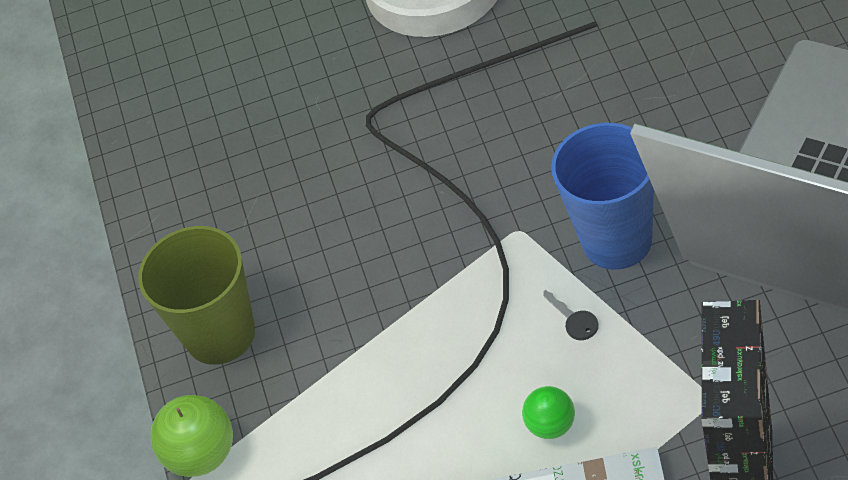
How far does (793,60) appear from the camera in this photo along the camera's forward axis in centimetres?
173.2

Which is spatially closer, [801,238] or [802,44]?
[801,238]

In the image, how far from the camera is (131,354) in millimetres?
2755

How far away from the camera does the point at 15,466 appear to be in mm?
2682

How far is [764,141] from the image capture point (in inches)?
66.42

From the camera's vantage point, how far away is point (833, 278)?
60.49 inches

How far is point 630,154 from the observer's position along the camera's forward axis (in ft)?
5.33

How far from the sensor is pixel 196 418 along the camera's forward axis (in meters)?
1.57

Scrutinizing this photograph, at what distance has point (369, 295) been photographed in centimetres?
168.3

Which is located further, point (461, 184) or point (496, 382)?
point (461, 184)

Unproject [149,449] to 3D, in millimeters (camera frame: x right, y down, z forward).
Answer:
(-352, 268, 2659)

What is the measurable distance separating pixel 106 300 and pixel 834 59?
1357mm

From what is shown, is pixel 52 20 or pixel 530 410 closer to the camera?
pixel 530 410

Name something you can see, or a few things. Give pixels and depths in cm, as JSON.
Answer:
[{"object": "key", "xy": [575, 319], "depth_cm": 162.7}]

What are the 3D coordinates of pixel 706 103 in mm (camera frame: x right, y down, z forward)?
(236, -114, 1737)

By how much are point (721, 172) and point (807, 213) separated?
66 millimetres

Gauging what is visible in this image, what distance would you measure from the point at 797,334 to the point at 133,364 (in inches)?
52.79

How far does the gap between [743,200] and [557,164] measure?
0.597 feet
